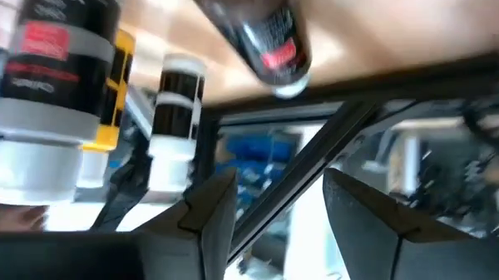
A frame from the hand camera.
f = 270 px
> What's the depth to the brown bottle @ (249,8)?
9.3 cm
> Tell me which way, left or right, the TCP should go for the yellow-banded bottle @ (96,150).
Left
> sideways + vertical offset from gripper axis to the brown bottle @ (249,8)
1.3 cm left, 6.3 cm up
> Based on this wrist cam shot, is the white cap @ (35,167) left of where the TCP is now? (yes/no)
Yes
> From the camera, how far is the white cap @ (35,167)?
9.8 cm
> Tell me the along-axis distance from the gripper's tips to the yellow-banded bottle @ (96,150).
5.4 cm
